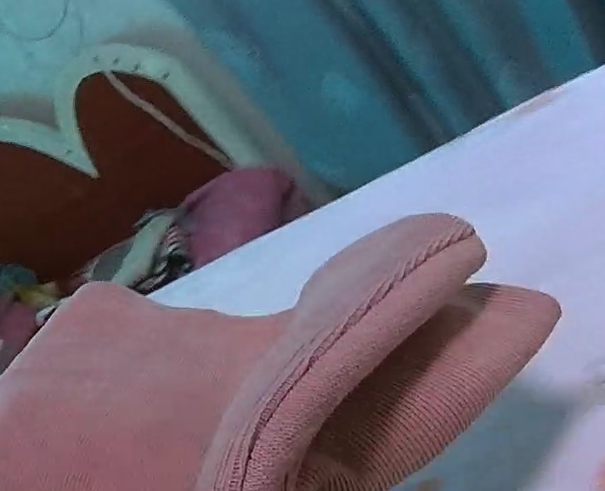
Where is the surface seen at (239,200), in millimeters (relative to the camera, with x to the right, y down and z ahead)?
(-140, -101, 1421)

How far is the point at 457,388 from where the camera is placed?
14.7 centimetres

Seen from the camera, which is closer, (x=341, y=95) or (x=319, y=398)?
(x=319, y=398)

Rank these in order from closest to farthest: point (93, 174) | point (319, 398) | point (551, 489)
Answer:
point (319, 398) → point (551, 489) → point (93, 174)

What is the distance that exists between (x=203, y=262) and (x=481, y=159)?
95.2cm

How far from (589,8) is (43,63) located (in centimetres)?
123.1

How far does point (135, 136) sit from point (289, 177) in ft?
1.254

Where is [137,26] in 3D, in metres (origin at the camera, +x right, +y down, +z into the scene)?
(-0.363, -0.517, 1.372)

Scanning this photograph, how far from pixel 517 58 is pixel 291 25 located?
447 mm

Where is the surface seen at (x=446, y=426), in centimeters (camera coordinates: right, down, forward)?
(3.5, 4.2, 14.4)

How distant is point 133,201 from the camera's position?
1.602m

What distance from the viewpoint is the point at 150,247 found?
1.429 metres

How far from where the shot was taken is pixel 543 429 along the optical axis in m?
0.250

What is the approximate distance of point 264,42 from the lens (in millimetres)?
1246

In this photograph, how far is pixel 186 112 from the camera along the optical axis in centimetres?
143.7

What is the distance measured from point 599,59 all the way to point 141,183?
1099 millimetres

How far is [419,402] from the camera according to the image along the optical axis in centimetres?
14.4

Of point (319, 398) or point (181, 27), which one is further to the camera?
point (181, 27)

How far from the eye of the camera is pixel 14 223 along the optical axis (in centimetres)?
173.2

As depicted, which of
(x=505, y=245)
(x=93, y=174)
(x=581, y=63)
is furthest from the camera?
(x=93, y=174)

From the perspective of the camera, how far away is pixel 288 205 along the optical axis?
1.474 metres

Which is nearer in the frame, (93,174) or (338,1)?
(338,1)

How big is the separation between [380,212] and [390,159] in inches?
34.65
